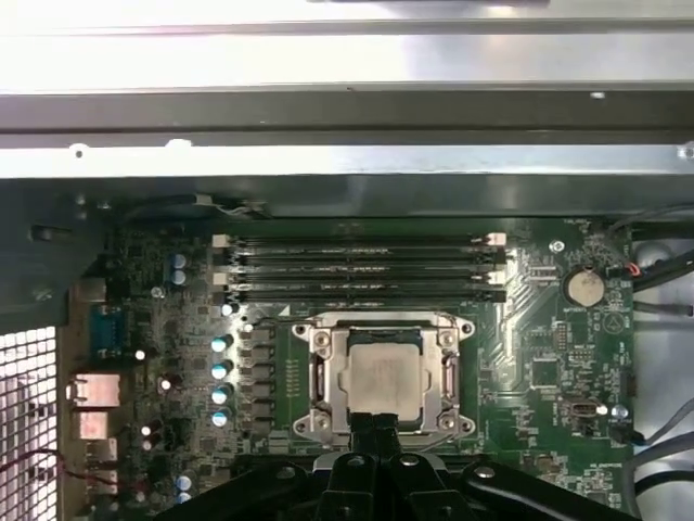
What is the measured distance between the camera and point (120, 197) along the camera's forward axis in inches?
7.24

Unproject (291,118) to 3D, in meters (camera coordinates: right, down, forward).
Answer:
(-0.012, -0.032, 0.095)

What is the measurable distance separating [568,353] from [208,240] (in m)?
0.215

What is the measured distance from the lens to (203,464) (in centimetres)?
24.4

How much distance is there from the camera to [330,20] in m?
0.269

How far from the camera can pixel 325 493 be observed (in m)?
0.096

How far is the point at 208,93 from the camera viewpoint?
0.313 feet

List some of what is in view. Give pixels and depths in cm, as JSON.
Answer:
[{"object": "cpu cover", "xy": [447, 369], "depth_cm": 23.8}]

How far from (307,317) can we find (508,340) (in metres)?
0.115

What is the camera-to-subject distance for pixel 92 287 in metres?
0.221

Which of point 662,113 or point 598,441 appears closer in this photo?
point 662,113

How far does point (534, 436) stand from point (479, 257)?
0.353 feet

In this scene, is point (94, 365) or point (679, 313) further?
point (679, 313)

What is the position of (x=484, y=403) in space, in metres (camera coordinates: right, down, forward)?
(0.079, 0.078, 0.244)

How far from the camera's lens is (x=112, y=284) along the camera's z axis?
237 mm

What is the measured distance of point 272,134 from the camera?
0.316 feet

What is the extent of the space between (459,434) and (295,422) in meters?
0.093

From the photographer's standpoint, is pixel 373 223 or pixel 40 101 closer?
pixel 40 101
